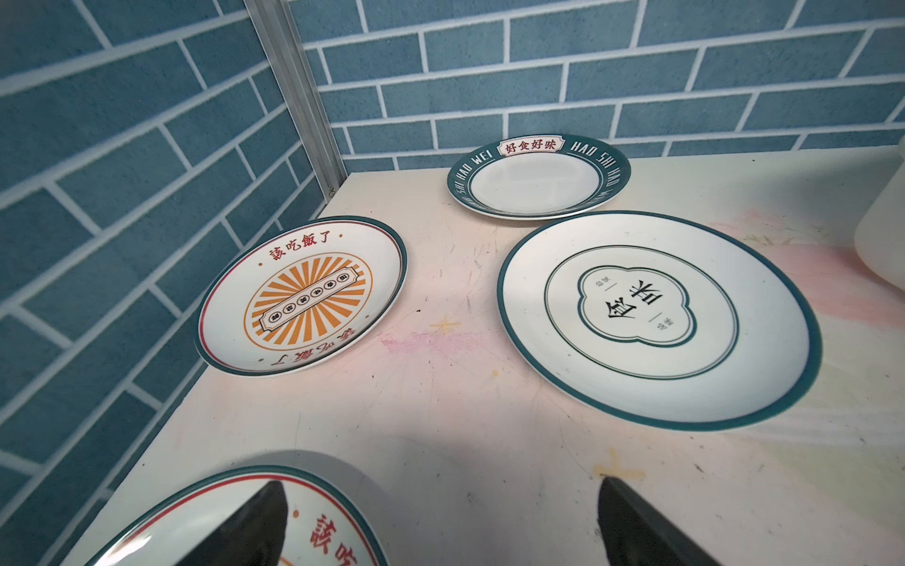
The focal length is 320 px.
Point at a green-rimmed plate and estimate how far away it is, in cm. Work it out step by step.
Location: (529, 178)
Endpoints: (447, 182), (630, 172)
Apparent size = √((630 - 447)² + (182 - 172)²) = 183 px
Real size ≈ 18.3 cm
Depth = focal length · real size / apparent size = 320 · 18.3 / 183 = 32.0 cm
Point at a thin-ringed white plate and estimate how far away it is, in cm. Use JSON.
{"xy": [300, 297], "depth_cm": 28.1}
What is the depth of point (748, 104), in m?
0.327
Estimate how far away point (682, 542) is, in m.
0.067
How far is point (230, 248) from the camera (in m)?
0.351
